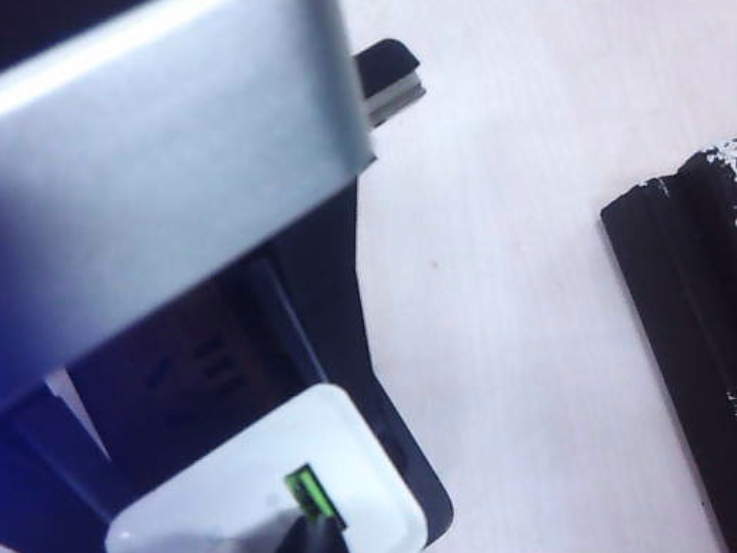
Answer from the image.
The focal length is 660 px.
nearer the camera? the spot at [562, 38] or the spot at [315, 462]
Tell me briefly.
The spot at [315, 462], I think.
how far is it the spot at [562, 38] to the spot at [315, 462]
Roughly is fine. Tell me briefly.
Close to 8 inches.
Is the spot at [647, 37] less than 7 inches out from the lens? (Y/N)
N
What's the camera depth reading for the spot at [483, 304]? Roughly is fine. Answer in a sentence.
I'd estimate 9 inches.
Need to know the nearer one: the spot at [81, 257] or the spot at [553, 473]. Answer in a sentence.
The spot at [81, 257] is nearer.
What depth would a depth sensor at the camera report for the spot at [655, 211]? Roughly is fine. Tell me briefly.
Maybe 8 inches.
